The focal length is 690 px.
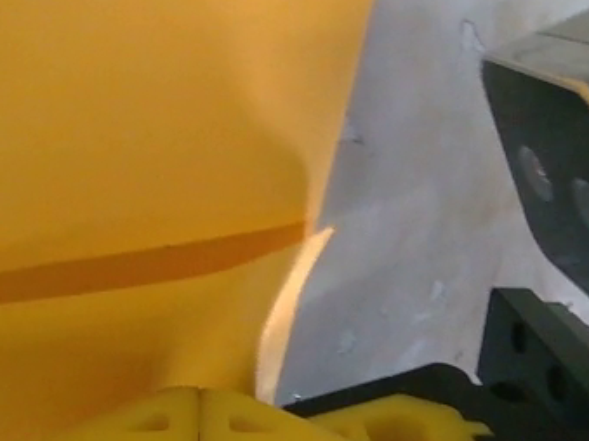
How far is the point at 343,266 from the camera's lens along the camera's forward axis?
6.01 inches

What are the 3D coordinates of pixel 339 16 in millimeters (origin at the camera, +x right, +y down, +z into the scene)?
(8, -36, 122)

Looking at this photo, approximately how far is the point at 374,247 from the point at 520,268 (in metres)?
0.121

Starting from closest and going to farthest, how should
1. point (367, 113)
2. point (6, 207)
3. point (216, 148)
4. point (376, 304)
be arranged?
point (6, 207), point (216, 148), point (367, 113), point (376, 304)

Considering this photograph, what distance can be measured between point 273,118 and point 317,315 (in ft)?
0.172

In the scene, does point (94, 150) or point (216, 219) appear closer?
point (94, 150)

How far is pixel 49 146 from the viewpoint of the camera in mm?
80

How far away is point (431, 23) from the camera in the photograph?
0.496 feet

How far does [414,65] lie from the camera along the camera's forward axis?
0.150 m

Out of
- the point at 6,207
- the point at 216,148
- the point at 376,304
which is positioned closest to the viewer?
the point at 6,207

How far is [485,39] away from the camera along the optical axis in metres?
0.177

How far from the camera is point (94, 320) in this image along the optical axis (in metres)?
0.093

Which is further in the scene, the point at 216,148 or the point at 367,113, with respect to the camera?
the point at 367,113

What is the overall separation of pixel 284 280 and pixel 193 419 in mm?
54

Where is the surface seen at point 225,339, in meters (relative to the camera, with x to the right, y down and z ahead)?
(-0.012, 0.021, 0.121)

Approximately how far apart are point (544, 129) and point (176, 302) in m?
0.061

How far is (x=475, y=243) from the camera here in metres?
0.216

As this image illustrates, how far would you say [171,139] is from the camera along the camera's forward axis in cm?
9.7

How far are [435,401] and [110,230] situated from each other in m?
0.072

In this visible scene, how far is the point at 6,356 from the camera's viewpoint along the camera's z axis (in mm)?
83

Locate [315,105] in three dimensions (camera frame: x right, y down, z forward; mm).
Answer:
(4, -21, 124)

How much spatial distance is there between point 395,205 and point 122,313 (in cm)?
8.4
